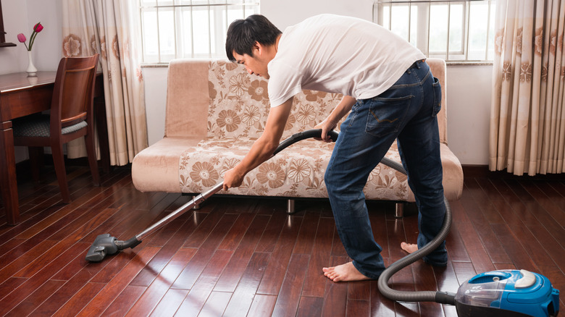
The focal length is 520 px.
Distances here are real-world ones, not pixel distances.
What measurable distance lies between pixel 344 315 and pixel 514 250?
37.7 inches

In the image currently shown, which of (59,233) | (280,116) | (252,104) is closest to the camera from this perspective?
(280,116)

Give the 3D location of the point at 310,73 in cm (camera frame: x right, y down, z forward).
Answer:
(9, -28, 170)

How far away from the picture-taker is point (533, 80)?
124 inches

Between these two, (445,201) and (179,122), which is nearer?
(445,201)

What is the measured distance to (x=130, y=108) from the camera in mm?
3566

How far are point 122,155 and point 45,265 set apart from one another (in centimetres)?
144

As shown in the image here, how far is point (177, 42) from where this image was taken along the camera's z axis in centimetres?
364

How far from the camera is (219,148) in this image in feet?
9.55

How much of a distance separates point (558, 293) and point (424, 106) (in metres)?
0.72

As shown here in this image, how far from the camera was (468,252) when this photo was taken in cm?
229

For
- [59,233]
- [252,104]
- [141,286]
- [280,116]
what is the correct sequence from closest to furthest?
[280,116] → [141,286] → [59,233] → [252,104]

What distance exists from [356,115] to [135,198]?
5.96 ft

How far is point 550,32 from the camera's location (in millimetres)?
3088

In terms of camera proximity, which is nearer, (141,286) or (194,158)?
(141,286)

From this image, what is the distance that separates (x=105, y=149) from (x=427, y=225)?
242cm

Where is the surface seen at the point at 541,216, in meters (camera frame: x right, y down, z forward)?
(1.36, 0.30, 2.73)

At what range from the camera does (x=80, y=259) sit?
2.29 metres

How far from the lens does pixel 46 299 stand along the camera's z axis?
1955mm

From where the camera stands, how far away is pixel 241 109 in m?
3.21

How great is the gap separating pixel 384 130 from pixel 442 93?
143cm

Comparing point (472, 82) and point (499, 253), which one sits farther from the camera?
point (472, 82)

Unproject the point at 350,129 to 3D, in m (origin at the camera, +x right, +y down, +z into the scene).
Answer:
(0.23, -0.10, 1.78)
